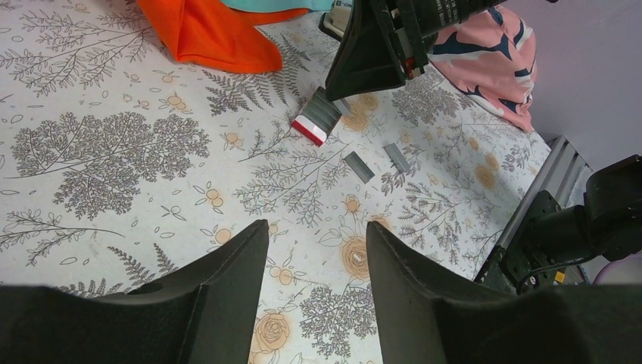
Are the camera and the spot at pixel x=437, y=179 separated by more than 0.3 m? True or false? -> True.
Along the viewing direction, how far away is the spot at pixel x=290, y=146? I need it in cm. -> 32.9 cm.
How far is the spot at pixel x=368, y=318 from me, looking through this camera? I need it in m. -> 0.287 m.
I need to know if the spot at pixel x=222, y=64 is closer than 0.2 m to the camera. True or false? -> False.
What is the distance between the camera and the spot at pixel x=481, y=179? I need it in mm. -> 456 mm.
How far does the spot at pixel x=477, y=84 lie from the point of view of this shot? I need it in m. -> 0.529 m.
